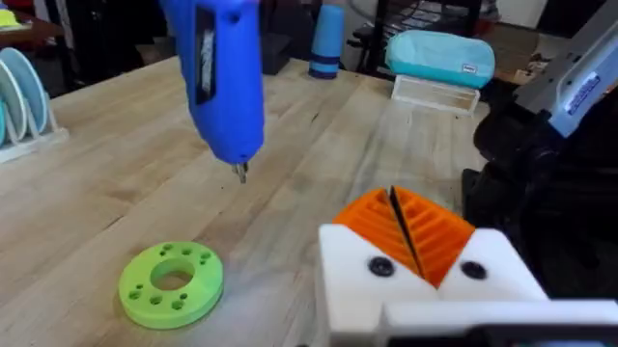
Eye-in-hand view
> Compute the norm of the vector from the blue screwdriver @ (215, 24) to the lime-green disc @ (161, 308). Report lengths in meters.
0.233 m.
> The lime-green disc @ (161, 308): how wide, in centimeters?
8.8 cm.
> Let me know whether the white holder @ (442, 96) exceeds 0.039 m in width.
Yes.
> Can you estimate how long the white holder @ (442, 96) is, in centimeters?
18.5 cm.
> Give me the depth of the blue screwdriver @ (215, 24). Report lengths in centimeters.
17.4 cm.
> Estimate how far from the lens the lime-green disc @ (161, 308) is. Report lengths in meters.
0.293 m.
